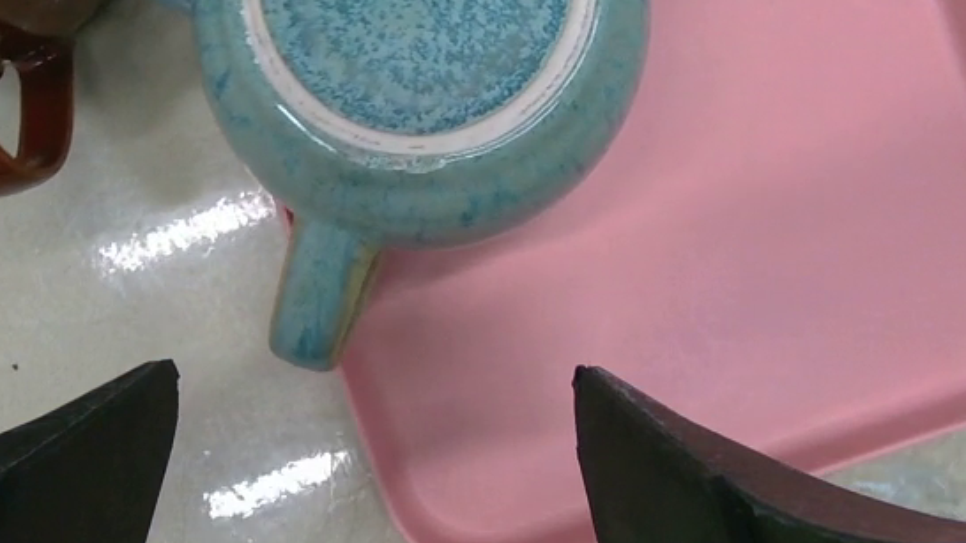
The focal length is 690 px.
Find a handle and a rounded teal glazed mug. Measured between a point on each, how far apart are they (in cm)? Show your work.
Handle: at (331, 266), depth: about 15.4 cm
Rounded teal glazed mug: at (421, 6), depth: about 13.3 cm
Difference across the image: about 5.4 cm
Depth difference = 15.4 - 13.3 = 2.1 cm
Straight-line distance = sqrt(difference across the image^2 + depth difference^2) = sqrt(5.4^2 + 2.1^2) = 5.8 cm
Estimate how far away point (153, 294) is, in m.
0.23
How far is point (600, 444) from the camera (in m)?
0.13
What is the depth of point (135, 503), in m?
0.12
